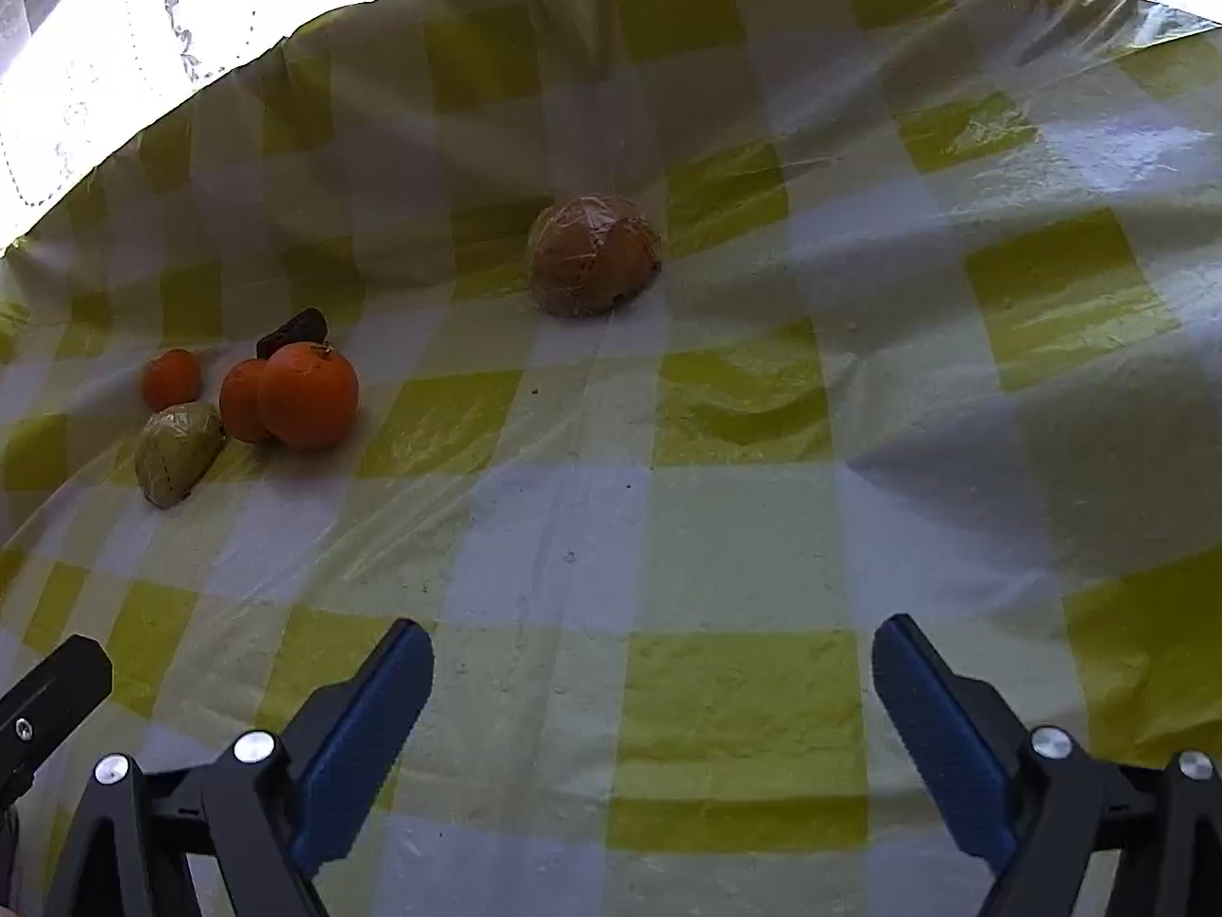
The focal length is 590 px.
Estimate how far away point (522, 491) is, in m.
0.182
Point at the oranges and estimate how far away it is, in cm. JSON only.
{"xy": [308, 396], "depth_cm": 19.2}
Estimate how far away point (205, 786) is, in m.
0.053
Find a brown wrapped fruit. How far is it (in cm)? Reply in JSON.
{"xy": [593, 254], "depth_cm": 22.7}
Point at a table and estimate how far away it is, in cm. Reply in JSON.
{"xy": [1130, 413], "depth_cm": 11.0}
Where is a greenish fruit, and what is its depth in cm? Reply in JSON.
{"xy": [178, 453], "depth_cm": 20.6}
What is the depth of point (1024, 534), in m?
0.133
